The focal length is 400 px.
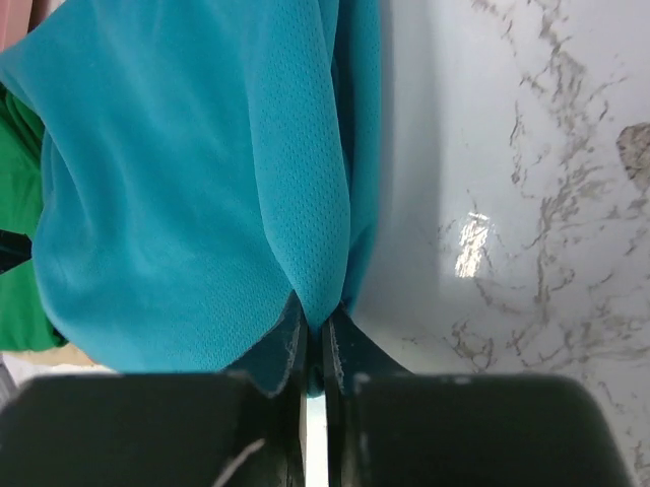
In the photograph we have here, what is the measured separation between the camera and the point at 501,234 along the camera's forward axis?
11.3 centimetres

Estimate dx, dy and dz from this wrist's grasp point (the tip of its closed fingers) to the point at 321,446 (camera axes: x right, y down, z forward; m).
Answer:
(0.001, 0.064, 0.015)

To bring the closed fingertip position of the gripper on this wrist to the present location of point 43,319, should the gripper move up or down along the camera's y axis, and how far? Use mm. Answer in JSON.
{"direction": "down", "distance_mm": 36}

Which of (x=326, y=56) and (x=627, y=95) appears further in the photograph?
(x=326, y=56)

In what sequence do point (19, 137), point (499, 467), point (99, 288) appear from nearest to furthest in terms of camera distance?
point (499, 467) < point (99, 288) < point (19, 137)

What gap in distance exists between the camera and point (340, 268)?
0.391ft

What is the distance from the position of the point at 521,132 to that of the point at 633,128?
24 mm

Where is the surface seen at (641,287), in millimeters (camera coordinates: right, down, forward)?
(75, 10, 93)

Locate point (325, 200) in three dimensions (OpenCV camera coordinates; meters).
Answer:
(0.001, -0.013, 0.114)

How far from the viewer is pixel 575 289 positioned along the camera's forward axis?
101 mm

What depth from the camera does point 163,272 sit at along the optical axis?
173 millimetres

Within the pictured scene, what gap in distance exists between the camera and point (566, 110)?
0.329 feet

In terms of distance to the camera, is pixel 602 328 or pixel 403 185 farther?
pixel 403 185

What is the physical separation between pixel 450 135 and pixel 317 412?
0.12m

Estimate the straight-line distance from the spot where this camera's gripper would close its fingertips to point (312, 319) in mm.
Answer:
32

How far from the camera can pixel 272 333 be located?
0.10 metres

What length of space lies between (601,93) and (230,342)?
0.14 meters

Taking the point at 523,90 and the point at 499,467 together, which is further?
the point at 523,90

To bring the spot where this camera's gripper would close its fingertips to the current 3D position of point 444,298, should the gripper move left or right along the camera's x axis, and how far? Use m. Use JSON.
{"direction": "right", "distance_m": 0.040}

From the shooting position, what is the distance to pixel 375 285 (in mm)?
142

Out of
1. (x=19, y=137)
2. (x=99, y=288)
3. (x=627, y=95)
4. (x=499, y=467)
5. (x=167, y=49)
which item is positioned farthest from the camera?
(x=19, y=137)

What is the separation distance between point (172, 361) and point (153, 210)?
0.215 feet

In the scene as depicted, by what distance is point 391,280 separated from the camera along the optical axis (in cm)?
13.7

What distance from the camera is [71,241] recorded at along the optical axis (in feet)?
0.66

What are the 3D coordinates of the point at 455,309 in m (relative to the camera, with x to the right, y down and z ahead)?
(0.041, 0.020, 0.123)

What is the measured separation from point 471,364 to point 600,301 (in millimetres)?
40

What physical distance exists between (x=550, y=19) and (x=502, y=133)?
0.03 metres
